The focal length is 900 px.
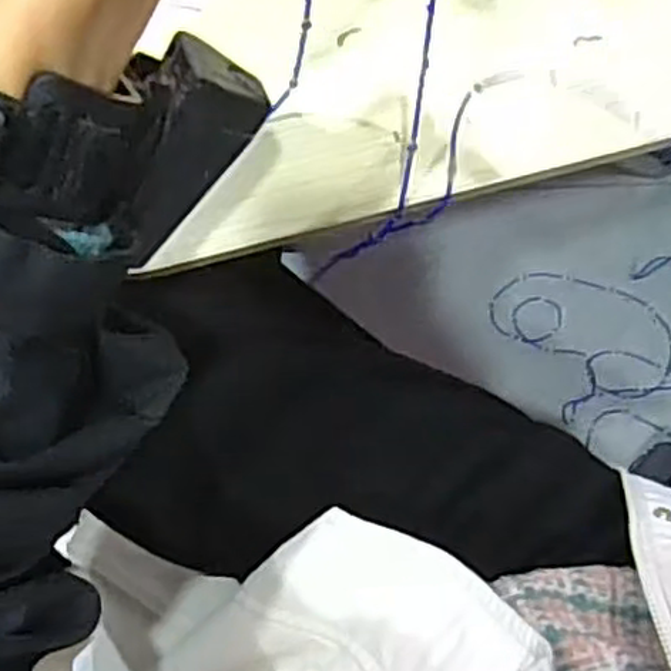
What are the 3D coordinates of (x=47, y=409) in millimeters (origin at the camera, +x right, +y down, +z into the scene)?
(-82, 22, 260)

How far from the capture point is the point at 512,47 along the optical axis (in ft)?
1.329

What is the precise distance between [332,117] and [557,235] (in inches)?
20.34

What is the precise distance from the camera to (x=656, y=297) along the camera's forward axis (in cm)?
86.7

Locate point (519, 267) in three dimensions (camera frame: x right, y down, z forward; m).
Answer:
(0.180, -0.065, 0.878)

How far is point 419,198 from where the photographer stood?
0.398m

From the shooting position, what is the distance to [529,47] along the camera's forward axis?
0.404 meters

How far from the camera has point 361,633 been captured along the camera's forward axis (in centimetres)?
38.2

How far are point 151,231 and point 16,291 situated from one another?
6.4cm

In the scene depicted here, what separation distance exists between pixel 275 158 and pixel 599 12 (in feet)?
0.511

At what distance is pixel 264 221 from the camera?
1.302ft

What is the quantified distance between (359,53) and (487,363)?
51.2 cm

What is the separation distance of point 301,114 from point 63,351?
18.8cm

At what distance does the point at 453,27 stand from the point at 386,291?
1.482ft

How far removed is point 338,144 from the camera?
40.3 centimetres

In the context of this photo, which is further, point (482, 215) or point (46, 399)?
point (482, 215)

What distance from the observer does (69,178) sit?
0.773 ft

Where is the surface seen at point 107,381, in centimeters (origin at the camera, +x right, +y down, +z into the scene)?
(-7.3, 1.5, 29.0)

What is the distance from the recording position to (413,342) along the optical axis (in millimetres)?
860
